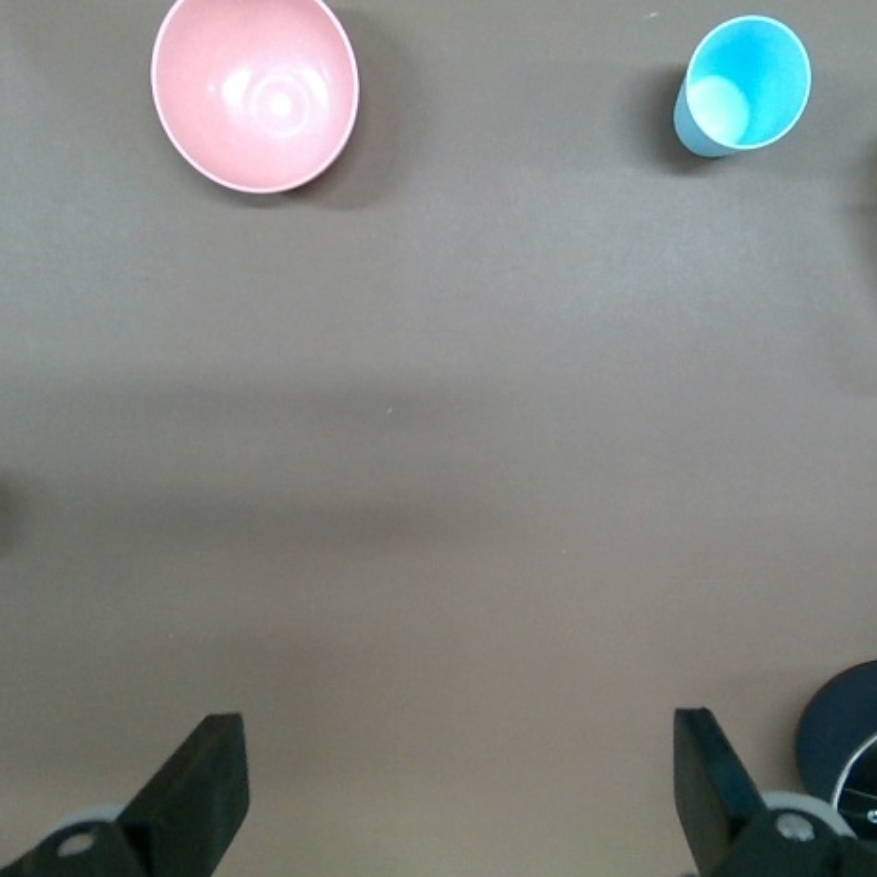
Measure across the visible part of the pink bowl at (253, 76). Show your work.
Real span ≈ 13.0 cm
Opposite edges: (155, 96), (356, 96)
Apparent span = 356 − 155 = 201 px
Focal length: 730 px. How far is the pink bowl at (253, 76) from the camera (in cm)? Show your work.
Depth = focal length × real span / apparent span = 730 × 13.0 / 201 = 47.2 cm
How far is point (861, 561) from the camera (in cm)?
58.7
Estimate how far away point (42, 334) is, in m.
0.552
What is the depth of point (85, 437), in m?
0.569
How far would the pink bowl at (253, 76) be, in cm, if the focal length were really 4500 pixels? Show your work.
Depth = focal length × real span / apparent span = 4500 × 13.0 / 201 = 291.0 cm
